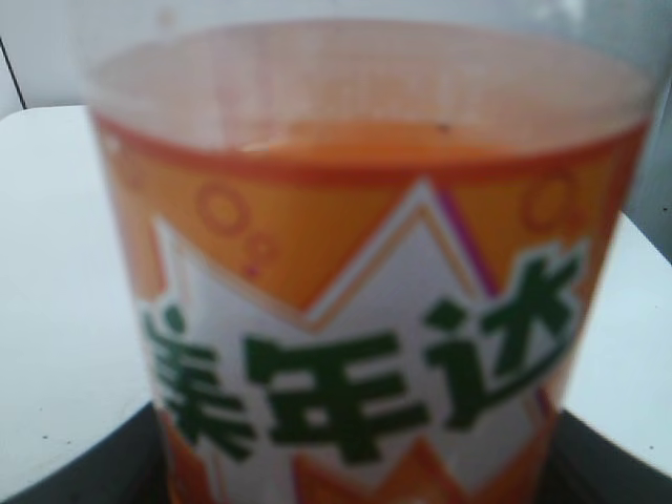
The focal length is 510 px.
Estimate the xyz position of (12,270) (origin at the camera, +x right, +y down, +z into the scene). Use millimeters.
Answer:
(-198, 22, 319)

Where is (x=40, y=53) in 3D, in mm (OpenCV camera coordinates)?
(-349, -214, 615)

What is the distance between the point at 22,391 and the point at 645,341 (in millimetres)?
284

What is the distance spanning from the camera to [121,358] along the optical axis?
248 mm

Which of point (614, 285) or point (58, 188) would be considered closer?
point (614, 285)

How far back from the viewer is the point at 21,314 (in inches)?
11.06

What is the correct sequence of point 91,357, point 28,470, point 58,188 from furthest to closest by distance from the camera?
1. point 58,188
2. point 91,357
3. point 28,470

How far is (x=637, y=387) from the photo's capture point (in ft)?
0.72

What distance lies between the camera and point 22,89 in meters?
0.63

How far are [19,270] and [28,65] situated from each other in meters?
0.41

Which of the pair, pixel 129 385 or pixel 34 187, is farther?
pixel 34 187

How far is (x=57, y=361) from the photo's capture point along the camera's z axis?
0.25 meters

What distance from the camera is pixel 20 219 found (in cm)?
37.4

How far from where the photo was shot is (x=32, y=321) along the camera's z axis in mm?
275

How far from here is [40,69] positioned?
0.62 meters

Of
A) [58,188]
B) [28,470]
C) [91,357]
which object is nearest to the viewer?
[28,470]

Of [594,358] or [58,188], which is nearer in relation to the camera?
[594,358]

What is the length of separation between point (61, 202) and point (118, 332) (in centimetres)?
17.9

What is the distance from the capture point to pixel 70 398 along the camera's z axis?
229 mm

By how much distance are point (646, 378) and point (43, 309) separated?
11.76 inches

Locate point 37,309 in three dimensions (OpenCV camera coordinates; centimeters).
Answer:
(-16.3, 4.1, 28.4)

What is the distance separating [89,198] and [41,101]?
323 mm

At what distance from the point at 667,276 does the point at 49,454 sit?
307 mm
